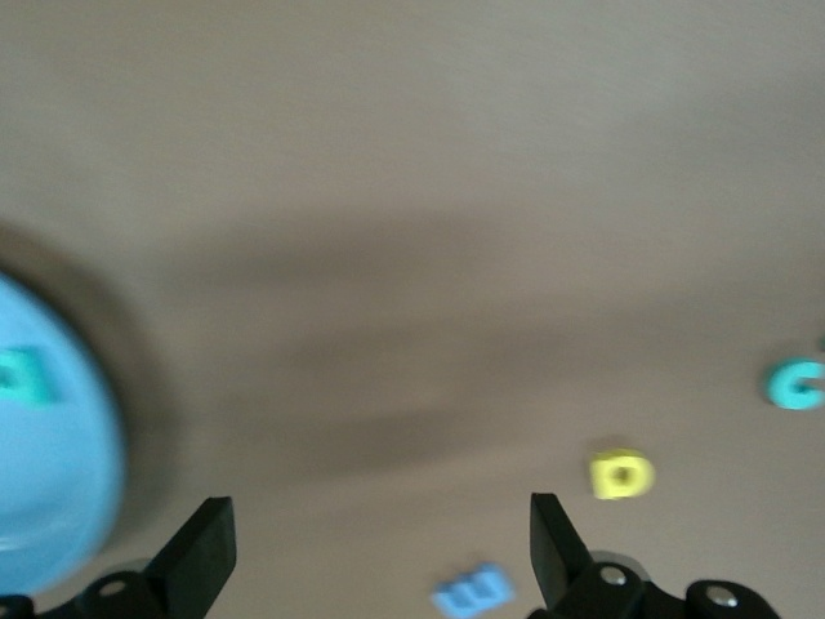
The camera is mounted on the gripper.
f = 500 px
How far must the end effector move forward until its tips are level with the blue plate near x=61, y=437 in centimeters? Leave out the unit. 8.1
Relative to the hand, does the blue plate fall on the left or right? left
